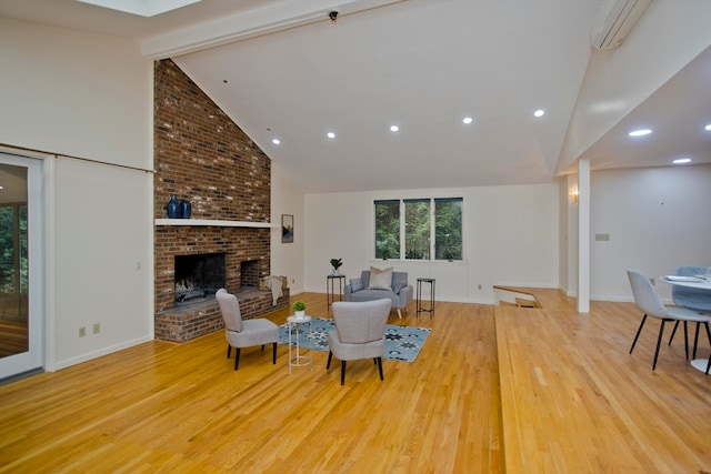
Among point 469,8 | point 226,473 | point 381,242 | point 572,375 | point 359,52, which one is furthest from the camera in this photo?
point 381,242

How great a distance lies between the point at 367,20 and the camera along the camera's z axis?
3.79 meters

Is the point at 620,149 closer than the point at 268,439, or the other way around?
the point at 268,439

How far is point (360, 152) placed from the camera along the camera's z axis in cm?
644

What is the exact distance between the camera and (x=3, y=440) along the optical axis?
8.07 feet

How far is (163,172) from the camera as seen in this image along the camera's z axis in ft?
15.9

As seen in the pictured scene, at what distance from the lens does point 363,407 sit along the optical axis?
116 inches

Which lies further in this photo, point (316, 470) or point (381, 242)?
point (381, 242)

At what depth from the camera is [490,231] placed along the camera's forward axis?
23.7 ft

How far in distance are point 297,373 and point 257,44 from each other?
4055 mm

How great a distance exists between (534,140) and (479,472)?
4.95 meters

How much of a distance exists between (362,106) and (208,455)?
15.2ft

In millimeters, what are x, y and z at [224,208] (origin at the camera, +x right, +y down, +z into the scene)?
(-2279, -504, 5926)

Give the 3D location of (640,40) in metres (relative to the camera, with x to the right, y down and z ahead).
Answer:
(2.29, -1.58, 2.73)

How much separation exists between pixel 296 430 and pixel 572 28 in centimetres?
472

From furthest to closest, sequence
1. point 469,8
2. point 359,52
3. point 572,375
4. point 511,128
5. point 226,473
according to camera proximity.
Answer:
point 511,128 > point 359,52 > point 469,8 > point 572,375 > point 226,473

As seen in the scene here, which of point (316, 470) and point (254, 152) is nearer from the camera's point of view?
point (316, 470)

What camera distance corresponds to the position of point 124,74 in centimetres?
435

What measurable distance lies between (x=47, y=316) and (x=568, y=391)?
5.09 meters

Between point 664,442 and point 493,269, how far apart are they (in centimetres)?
528

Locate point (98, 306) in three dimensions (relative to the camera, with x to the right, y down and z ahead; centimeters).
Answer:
(-310, 84, 409)

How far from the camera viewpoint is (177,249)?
5039mm

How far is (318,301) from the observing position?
7516 millimetres
